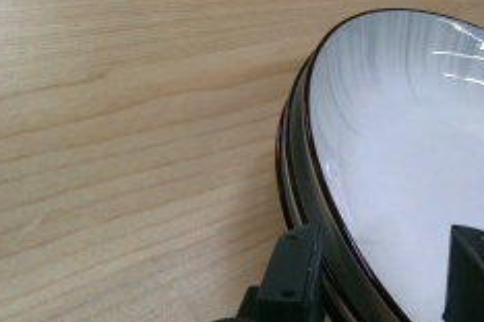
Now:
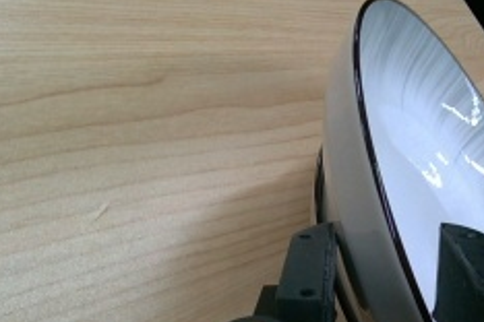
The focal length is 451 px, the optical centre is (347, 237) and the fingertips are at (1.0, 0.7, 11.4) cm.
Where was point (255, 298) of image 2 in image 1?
[241, 297]
